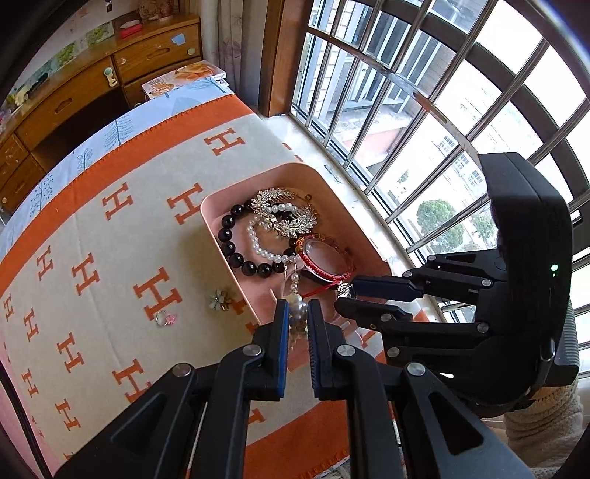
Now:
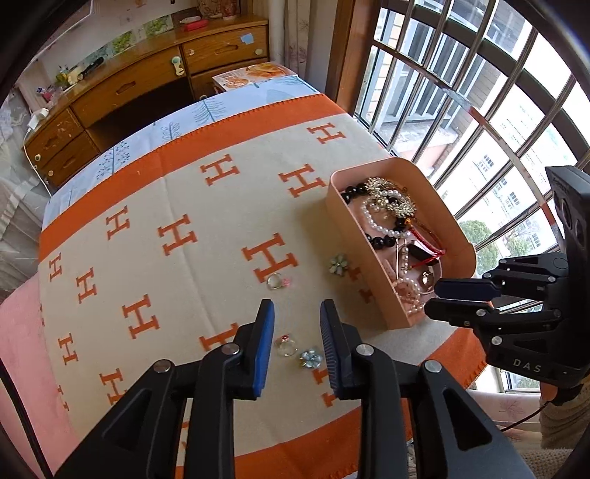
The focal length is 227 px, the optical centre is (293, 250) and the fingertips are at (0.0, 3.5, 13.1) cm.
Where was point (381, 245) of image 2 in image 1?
[268, 273]
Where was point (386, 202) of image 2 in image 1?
[272, 221]
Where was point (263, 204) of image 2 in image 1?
[150, 236]
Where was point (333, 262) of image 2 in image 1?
[213, 296]
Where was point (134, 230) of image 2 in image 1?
[56, 270]
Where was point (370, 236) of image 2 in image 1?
[254, 263]
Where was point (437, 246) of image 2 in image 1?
[341, 267]
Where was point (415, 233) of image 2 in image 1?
[306, 257]
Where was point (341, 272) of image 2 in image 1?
[222, 307]
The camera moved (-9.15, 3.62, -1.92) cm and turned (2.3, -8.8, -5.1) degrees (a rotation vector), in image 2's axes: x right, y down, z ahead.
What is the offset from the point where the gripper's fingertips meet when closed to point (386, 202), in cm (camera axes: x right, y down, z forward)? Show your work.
In image 1: (272, 221)
Lens distortion: too large to triangulate
Estimated depth ≈ 24.7 cm
Right of the camera ≈ 10.9 cm
Down from the camera ≈ -5.6 cm
Offset = (right, down, depth) - fingertips = (10.9, -5.6, 24.7) - (0.0, 3.5, 13.1) = (10.9, -9.1, 11.6) cm
Between the fingers? no
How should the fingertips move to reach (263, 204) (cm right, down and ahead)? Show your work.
In image 1: (150, 236)
Lens distortion: too large to triangulate
Estimated depth ≈ 27.0 cm
Right of the camera = (x - centre x) × depth / focal length = (263 - 293) × 27.0 / 227 = -3.6 cm
Down from the camera = (y - centre y) × depth / focal length = (204 - 250) × 27.0 / 227 = -5.5 cm
Offset = (right, down, depth) - fingertips = (-3.6, -5.5, 27.0) - (0.0, 3.5, 13.1) = (-3.6, -9.0, 13.9) cm
Between the fingers? no
